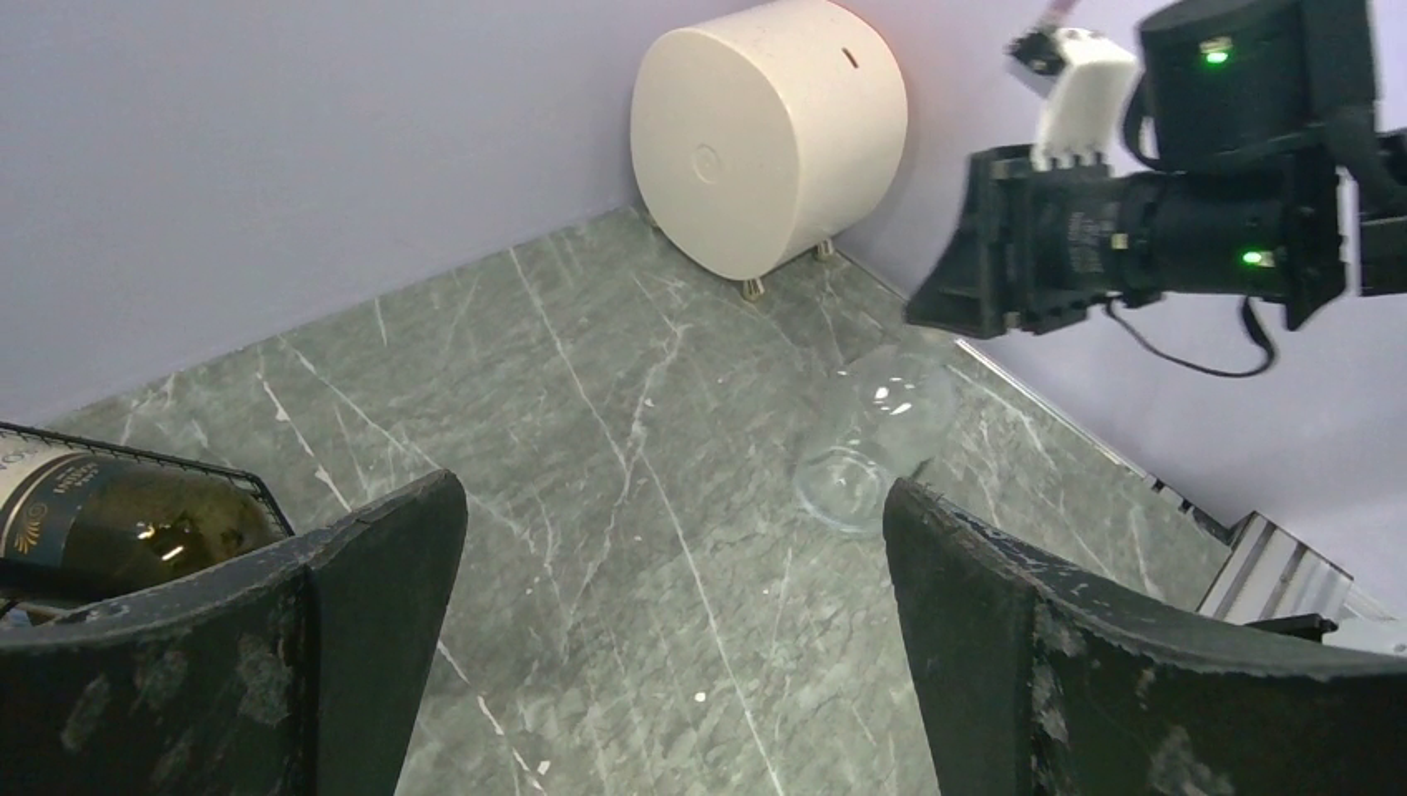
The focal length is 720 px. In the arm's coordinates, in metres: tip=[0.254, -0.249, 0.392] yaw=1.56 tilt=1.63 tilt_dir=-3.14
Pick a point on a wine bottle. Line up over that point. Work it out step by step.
Wine bottle: pixel (100, 519)
Spot straight below the gripper: below the picture
Error right in the picture ≈ -0.243 m
Error up in the picture ≈ 0.092 m
Picture right, in the arm's axes = (cos(yaw), sin(yaw)) = (cos(1.56), sin(1.56)) = (0.011, 1.000)
Picture up, in the arm's axes = (-sin(yaw), cos(yaw)) = (-1.000, 0.011)
Move = error right · picture right + error up · picture up = -0.243 · (0.011, 1.000) + 0.092 · (-1.000, 0.011) = (-0.095, -0.242) m
Goal = tip + move = (0.254, -0.249) + (-0.095, -0.242) = (0.159, -0.491) m
Length of the move = √((-0.095)² + (-0.242)²) = 0.260 m
Lined up to begin with (within 0.02 m)? 0.260 ≥ 0.02, so no
